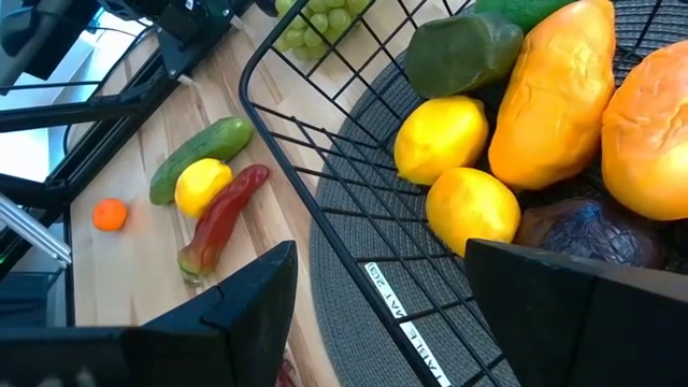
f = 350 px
the spot at pixel [206, 304] range from camera ... 2.6 inches
the spot at pixel [45, 201] range from camera ... 21.0 inches
the spot at pixel [111, 355] range from camera ... 1.4 inches
the spot at pixel [488, 129] range from camera ... 8.9 inches
